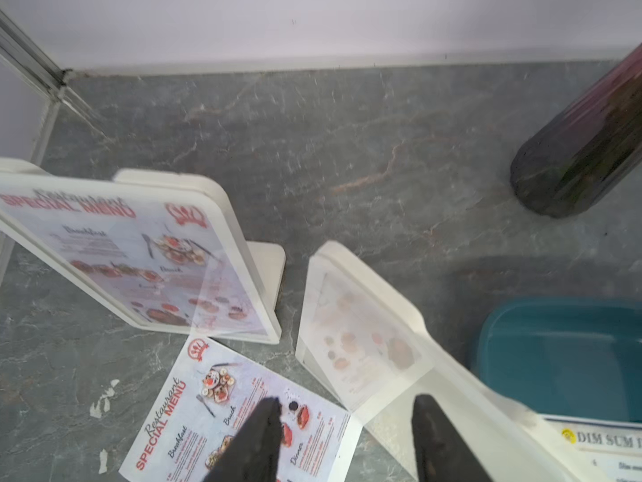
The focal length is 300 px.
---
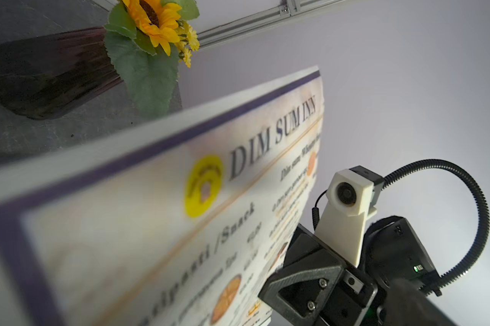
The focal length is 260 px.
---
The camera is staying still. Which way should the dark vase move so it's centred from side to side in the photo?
right
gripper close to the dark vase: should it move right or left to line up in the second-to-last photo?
right
